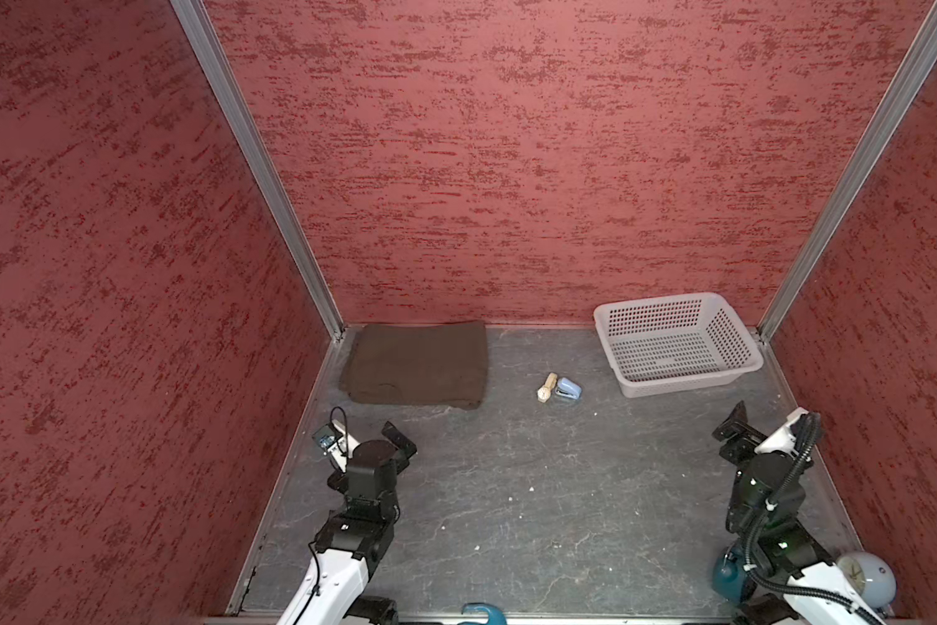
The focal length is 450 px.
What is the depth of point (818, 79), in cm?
80.3
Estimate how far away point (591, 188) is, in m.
0.95
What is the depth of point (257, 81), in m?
0.81
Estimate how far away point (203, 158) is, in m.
0.77
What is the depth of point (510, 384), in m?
1.11
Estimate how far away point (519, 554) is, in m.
0.85
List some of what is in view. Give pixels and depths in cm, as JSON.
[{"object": "white plastic basket", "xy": [699, 336], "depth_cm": 121.4}]
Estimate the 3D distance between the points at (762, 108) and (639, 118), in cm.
22.7
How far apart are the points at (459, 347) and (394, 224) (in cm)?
33.7
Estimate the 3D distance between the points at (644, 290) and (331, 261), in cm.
79.1
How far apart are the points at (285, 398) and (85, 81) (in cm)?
62.9
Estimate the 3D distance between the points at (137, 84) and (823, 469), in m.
1.44
